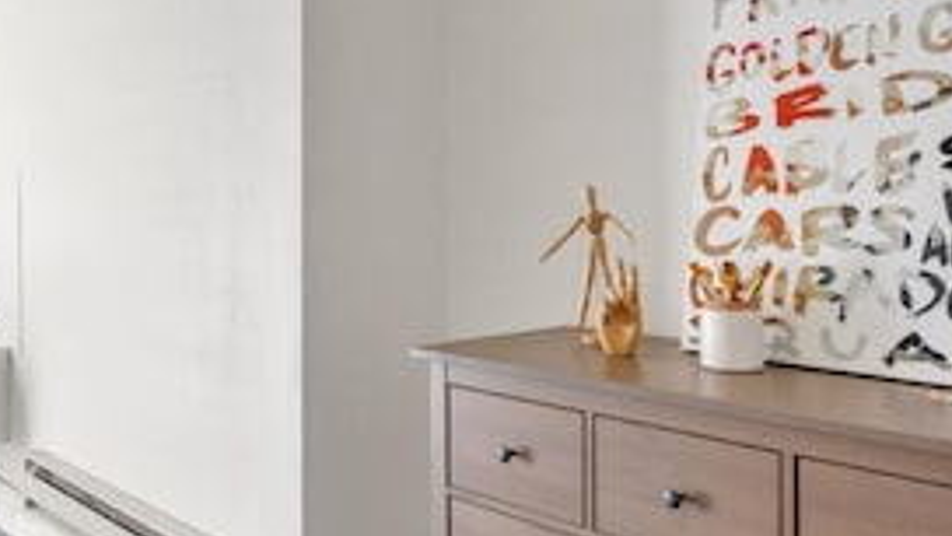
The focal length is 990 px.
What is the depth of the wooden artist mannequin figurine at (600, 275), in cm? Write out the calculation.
Opposite edges: (569, 221), (636, 349)
Actual size ≈ 33.1 cm
Size in the image = √((636 - 569)² + (349 - 221)²) = 144 px
Distance from the camera = focal length × actual size / size in the image = 990 × 33.1 / 144 = 227.6 cm
